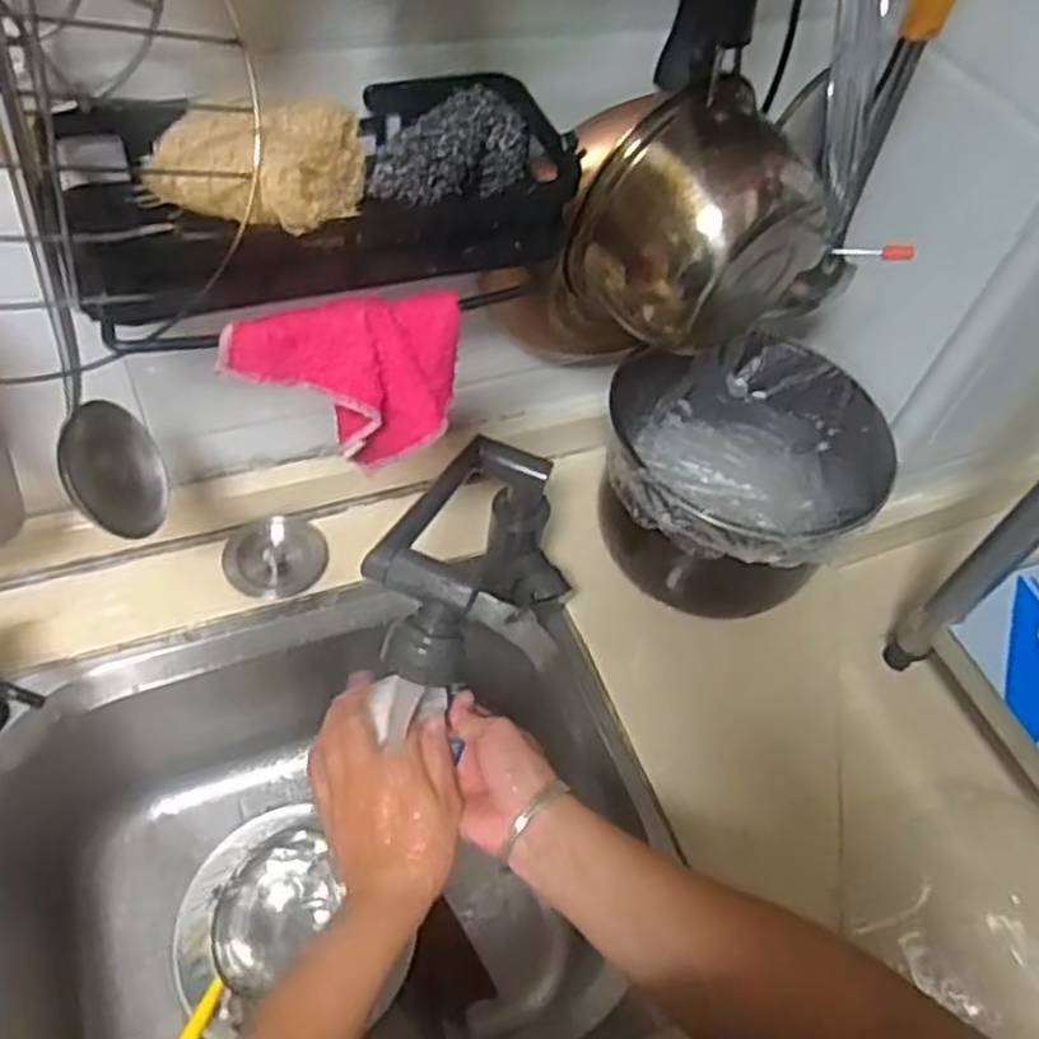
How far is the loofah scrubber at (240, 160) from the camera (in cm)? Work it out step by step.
Edge pixels: (141, 169), (365, 171)
Real size ≈ 12.0 cm
Size in the image = sqrt((365 - 141)^2 + (171 - 169)^2) = 224 px
Focal length ≈ 850 px
Depth = focal length * real size / size in the image = 850 * 12.0 / 224 = 45.5 cm
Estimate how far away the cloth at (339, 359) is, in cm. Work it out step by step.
Edge pixels: (219, 363), (457, 363)
Real size ≈ 12.9 cm
Size in the image = 457 - 219 = 238 px
Depth = focal length * real size / size in the image = 850 * 12.9 / 238 = 46.1 cm
